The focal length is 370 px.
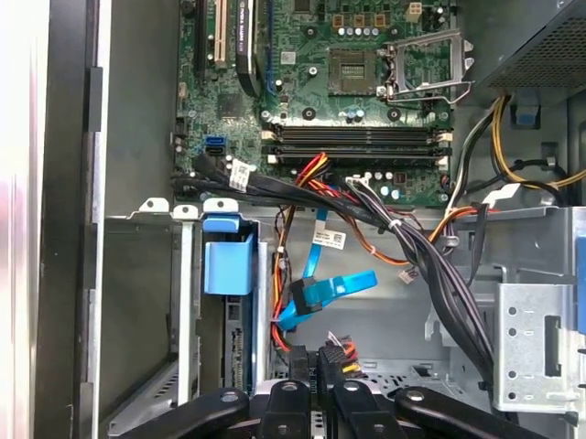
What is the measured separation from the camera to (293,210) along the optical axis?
0.27 metres

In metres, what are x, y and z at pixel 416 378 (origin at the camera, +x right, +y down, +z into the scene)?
(0.107, 0.133, 0.309)

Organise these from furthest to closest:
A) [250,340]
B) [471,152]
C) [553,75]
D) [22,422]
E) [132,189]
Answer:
[22,422] → [471,152] → [553,75] → [132,189] → [250,340]

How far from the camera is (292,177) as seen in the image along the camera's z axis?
1.045ft

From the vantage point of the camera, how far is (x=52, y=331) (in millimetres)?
167

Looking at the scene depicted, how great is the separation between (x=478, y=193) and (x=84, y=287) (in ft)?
1.02

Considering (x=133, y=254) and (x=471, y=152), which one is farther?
(x=471, y=152)

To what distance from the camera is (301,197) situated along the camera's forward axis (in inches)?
10.00

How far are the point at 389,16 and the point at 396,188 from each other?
155mm

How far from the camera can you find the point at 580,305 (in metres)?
0.17

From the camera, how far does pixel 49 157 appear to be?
0.555 feet

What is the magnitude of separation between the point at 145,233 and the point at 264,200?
0.318ft

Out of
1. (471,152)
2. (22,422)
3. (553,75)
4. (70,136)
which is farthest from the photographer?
(22,422)

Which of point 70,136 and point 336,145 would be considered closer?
point 70,136

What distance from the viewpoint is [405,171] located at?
317mm

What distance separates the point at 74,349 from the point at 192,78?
0.25 meters

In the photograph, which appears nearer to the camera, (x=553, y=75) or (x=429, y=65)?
(x=553, y=75)

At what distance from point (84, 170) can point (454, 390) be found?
304 mm

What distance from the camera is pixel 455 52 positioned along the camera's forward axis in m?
0.30

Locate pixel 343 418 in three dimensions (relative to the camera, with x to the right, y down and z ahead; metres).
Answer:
(0.014, 0.051, 0.095)

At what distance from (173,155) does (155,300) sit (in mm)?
126

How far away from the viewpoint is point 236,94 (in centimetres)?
32.6

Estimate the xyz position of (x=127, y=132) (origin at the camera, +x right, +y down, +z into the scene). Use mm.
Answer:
(-107, -60, 237)
